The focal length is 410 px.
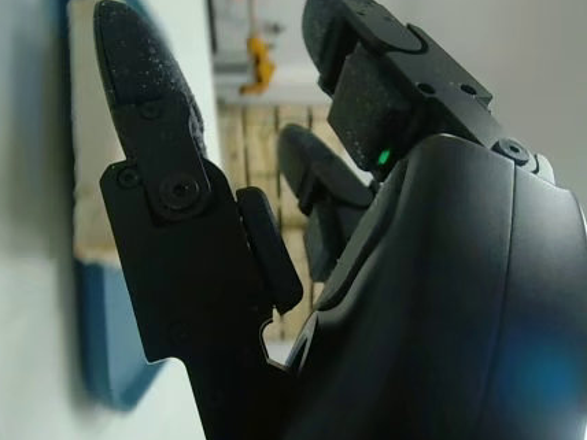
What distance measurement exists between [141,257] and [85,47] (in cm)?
13.6

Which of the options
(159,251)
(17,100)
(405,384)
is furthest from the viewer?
(17,100)

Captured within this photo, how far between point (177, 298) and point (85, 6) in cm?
15.8

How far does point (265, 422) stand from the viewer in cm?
6.9

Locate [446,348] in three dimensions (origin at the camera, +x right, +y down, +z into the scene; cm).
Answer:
(2.0, 1.7, 5.3)

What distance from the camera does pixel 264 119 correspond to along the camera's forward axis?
4.046 meters

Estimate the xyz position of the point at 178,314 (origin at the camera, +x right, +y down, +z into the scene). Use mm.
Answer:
(-20, 17, 72)

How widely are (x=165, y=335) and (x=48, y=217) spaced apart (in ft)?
0.426

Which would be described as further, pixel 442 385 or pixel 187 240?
pixel 187 240

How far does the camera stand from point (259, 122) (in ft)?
13.292

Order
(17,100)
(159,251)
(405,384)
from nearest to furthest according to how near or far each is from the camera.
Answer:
1. (405,384)
2. (159,251)
3. (17,100)

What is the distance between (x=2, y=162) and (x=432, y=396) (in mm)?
154

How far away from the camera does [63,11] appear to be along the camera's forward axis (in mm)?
183

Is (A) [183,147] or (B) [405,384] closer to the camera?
(B) [405,384]

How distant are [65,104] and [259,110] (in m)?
4.012

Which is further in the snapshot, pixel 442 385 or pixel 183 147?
pixel 183 147

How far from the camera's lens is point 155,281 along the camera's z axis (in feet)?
0.239

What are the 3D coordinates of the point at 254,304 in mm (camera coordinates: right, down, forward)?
(-7, 15, 73)

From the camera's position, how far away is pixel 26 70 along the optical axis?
0.512 feet

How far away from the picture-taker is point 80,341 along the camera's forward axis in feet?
0.653

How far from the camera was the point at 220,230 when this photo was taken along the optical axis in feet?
0.248

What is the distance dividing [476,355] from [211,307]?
0.043m

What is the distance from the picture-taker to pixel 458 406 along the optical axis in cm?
5.1
